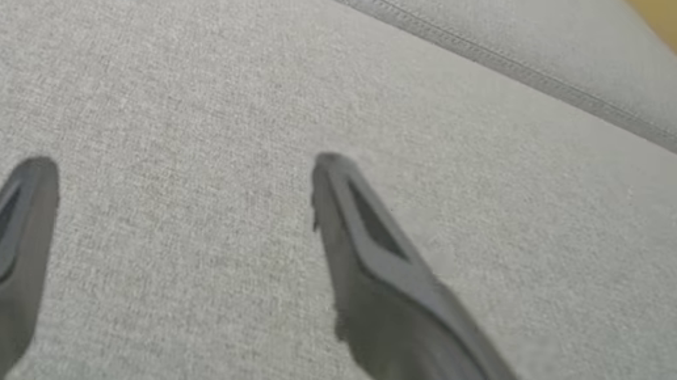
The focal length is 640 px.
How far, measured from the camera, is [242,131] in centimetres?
24.5

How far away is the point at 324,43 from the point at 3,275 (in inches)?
11.27

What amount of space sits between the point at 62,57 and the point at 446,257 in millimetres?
161

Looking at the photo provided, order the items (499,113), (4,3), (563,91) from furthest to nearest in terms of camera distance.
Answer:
(563,91) > (499,113) > (4,3)

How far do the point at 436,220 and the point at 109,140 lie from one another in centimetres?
13.2

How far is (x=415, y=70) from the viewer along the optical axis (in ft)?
1.243

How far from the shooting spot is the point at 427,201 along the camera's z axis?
27.5cm

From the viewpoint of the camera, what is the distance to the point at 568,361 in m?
0.254

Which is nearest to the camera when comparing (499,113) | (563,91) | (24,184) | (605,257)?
(24,184)

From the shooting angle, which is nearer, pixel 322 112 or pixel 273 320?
pixel 273 320

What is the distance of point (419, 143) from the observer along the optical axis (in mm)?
309

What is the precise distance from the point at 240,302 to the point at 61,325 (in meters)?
0.054

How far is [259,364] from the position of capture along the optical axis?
0.181 metres

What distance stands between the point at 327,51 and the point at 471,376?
27.7 cm

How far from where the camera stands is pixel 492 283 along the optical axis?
10.25 inches

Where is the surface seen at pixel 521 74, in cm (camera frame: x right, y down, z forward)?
(17.2, -11.3, 66.6)

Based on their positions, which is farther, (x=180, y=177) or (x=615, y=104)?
(x=615, y=104)

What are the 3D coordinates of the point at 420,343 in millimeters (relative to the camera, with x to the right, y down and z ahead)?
(9, 17, 79)

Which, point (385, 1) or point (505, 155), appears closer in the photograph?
point (505, 155)

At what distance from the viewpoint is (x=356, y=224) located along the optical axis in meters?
0.093

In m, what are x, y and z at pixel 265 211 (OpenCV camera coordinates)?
(-0.025, 0.007, 0.222)

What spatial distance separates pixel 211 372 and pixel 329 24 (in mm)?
251

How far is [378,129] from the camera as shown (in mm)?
299
